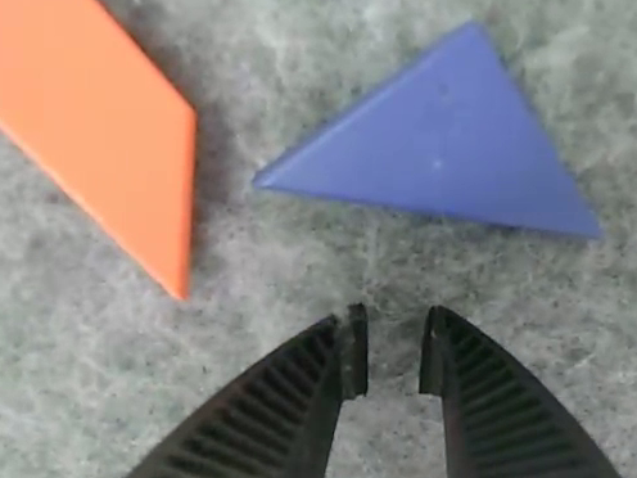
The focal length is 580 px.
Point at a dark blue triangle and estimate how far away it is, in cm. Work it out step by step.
Pixel: (445, 149)
Opposite edges: (425, 213), (454, 30)
Size in pixels = sqrt((454 - 425)^2 + (213 - 30)^2) = 185 px
True size ≈ 3.2 cm
Depth = focal length * true size / size in pixels = 580 * 3.2 / 185 = 10.0 cm
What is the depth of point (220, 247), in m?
0.116
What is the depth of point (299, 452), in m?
0.088
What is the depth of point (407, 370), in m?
0.127
